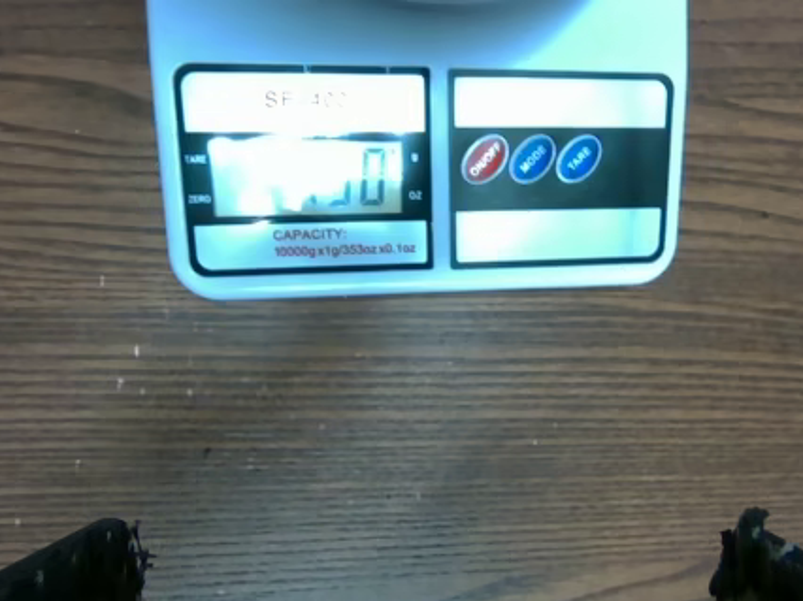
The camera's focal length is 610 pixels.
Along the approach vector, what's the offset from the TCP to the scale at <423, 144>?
About 111 millimetres.
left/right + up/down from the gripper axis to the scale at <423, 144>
4 millimetres left; 46 millimetres up.
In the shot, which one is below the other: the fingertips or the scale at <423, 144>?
The fingertips.
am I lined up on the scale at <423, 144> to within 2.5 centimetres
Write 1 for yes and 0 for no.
0
